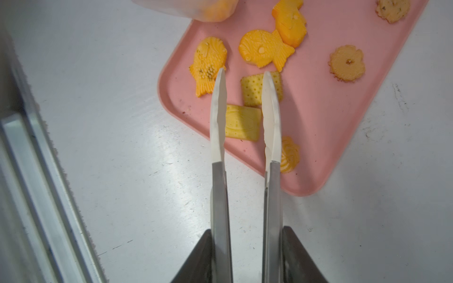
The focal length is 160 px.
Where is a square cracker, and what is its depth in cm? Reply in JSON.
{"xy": [253, 90], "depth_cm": 18.5}
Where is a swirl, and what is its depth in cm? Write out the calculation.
Location: (290, 155)
Endpoints: (289, 171), (291, 138)
Apparent span = √((291 - 289)² + (171 - 138)²) = 33 px
Actual span ≈ 3.7 cm
Distance from the camera = focal length × actual span / apparent span = 160 × 3.7 / 33 = 17.9 cm
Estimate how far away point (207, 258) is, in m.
0.076
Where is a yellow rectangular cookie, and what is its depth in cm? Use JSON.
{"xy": [242, 123], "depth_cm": 18.1}
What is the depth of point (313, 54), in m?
0.198
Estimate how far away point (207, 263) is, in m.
0.075
